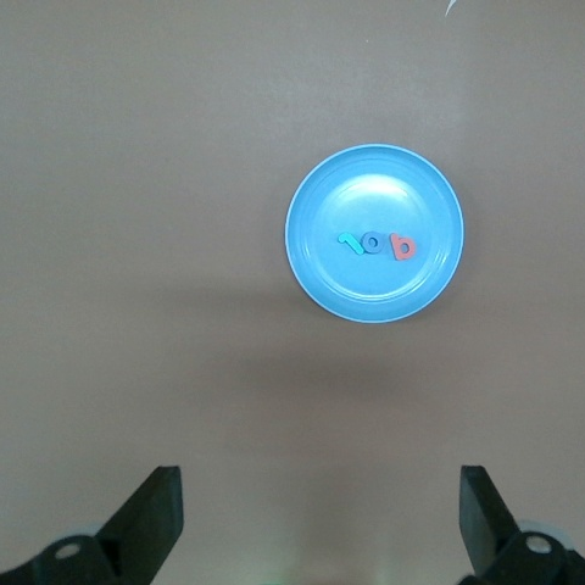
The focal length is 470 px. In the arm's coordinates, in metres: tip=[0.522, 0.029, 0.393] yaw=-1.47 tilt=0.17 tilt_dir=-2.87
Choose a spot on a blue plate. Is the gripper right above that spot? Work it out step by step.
Blue plate: pixel (374, 219)
Going straight down, the gripper lands at: (333, 267)
Error right in the image ≈ 0.049 m
Error up in the image ≈ 0.052 m
Image right, in the arm's axes = (cos(yaw), sin(yaw)) = (cos(-1.47), sin(-1.47)) = (0.101, -0.995)
Image up, in the arm's axes = (-sin(yaw), cos(yaw)) = (0.995, 0.101)
Move = error right × image right + error up × image up = 0.049 × (0.101, -0.995) + 0.052 × (0.995, 0.101) = (0.057, -0.044) m
Goal = tip + move = (0.522, 0.029) + (0.057, -0.044) = (0.579, -0.015) m
Length of the move = √(0.057² + (-0.044)²) = 0.072 m
Lined up (within 0.02 m)? 0.072 ≥ 0.02, so no
